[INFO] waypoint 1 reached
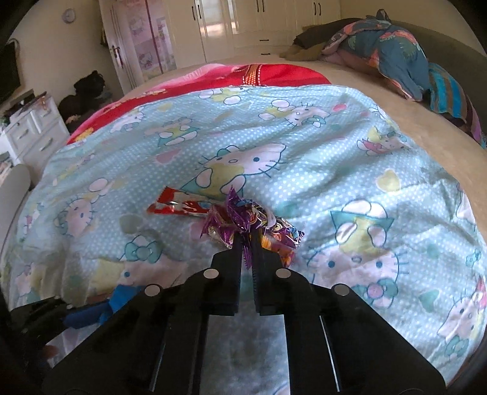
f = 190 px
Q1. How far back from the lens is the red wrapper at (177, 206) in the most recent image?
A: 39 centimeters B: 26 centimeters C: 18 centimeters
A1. C

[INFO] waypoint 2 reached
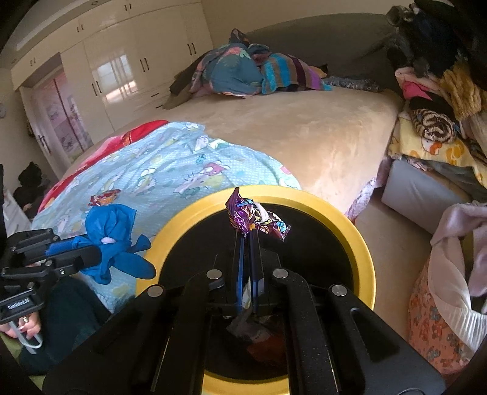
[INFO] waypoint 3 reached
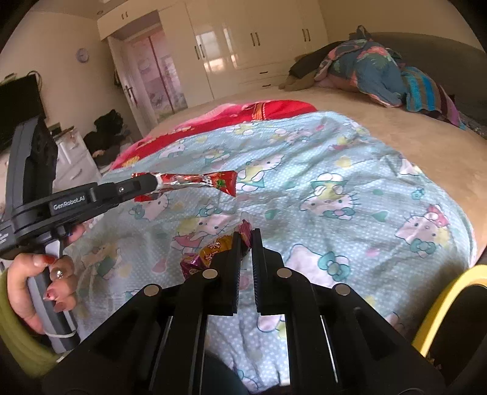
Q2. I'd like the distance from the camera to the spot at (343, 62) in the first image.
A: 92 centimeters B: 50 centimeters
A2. A

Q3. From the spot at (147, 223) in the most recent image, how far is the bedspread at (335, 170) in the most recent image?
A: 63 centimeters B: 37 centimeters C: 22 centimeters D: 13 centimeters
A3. B

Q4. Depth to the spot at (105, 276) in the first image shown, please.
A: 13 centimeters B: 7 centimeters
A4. A

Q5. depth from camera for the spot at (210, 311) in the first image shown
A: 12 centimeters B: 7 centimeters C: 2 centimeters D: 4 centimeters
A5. B

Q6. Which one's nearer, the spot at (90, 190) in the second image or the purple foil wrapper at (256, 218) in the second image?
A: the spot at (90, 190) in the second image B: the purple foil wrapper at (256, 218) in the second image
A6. B

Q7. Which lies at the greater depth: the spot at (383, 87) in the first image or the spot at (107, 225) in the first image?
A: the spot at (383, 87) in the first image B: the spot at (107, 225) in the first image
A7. A

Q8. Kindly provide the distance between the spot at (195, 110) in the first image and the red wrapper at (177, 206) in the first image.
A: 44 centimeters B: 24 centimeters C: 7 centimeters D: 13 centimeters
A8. B

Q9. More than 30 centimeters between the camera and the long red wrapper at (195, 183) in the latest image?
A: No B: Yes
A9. A

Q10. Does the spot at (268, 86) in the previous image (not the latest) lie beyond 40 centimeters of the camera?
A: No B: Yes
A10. B

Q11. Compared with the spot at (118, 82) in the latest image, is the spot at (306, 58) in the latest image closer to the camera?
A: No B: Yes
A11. B

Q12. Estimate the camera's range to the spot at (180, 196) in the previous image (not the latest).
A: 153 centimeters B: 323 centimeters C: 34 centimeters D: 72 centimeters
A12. C

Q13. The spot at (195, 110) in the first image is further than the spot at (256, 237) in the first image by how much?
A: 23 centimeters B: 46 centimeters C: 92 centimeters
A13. A

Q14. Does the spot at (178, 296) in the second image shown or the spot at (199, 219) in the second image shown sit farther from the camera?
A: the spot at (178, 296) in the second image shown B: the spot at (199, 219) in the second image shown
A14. B

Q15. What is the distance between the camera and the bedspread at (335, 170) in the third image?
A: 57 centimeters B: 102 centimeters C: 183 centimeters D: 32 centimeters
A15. D

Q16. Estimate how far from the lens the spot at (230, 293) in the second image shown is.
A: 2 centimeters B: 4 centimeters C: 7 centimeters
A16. C

